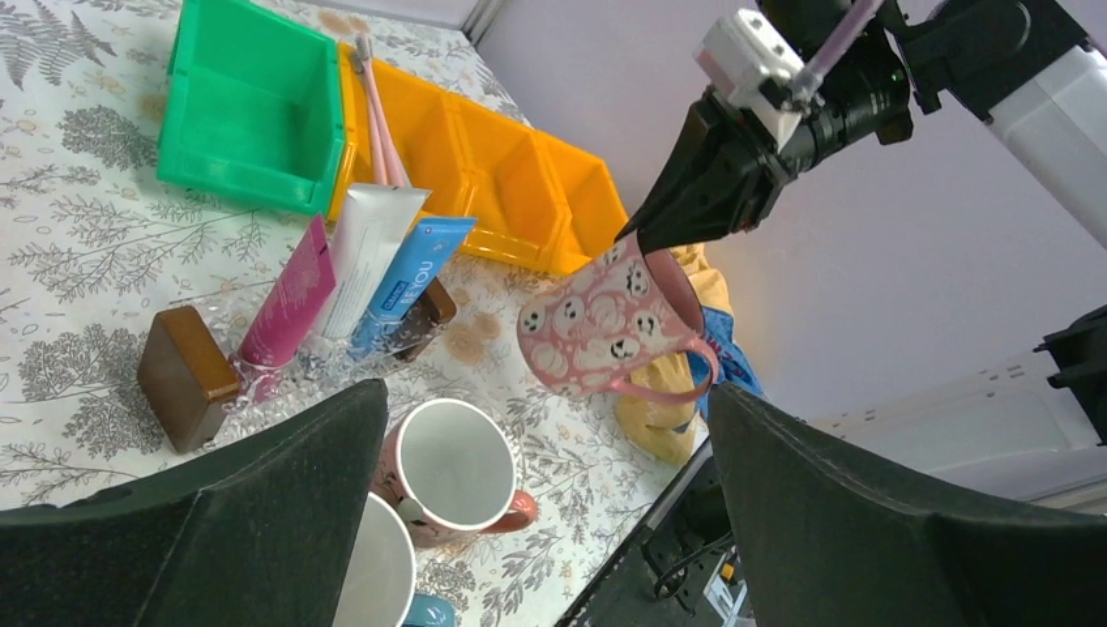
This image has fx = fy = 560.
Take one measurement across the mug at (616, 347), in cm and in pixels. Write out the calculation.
Actual size ≈ 12.8 cm
Endpoints: (554, 390), (695, 294)
Apparent size = √((695 - 554)² + (390 - 294)²) = 171 px
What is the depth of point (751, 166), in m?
0.330
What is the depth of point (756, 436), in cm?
11.5
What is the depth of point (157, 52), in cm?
48.8
